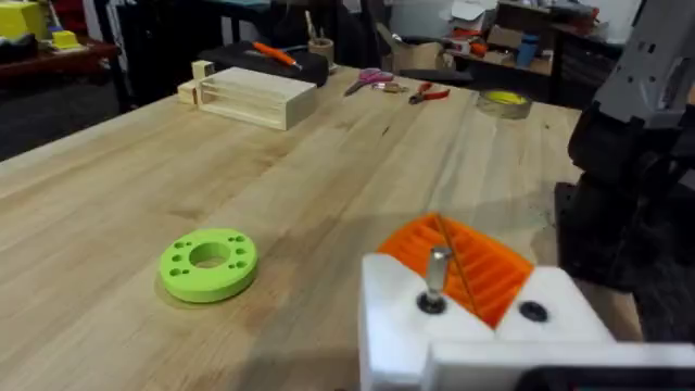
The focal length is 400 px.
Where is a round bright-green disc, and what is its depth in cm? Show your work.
Location: (209, 261)
Edges: (160, 266), (255, 266)
Size in pixels = 255 - 160 = 95 px
True size ≈ 8.6 cm
Depth = focal length × true size / size in pixels = 400 × 8.6 / 95 = 36.2 cm
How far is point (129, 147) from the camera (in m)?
0.585
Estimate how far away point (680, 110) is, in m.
0.358
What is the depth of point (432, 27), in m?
2.286
